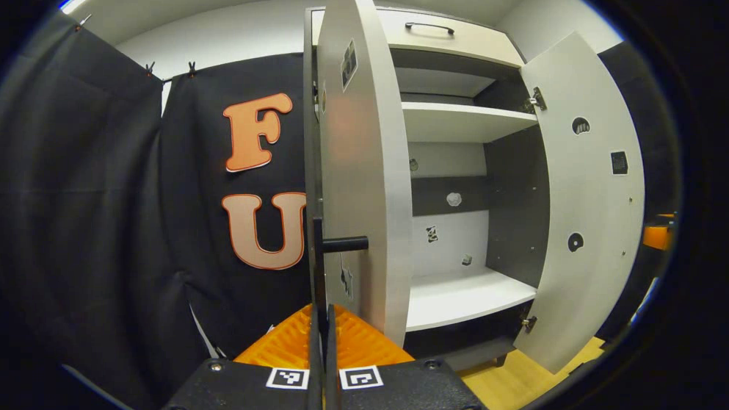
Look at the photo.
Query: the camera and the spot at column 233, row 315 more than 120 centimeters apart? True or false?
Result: false
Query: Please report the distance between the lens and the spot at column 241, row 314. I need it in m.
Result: 0.60 meters
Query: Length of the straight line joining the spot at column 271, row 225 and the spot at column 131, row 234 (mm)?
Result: 484 millimeters
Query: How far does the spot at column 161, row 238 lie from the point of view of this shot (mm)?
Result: 544 millimeters
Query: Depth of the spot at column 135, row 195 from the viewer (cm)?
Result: 48 centimeters
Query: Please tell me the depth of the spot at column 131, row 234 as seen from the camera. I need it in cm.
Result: 45 centimeters
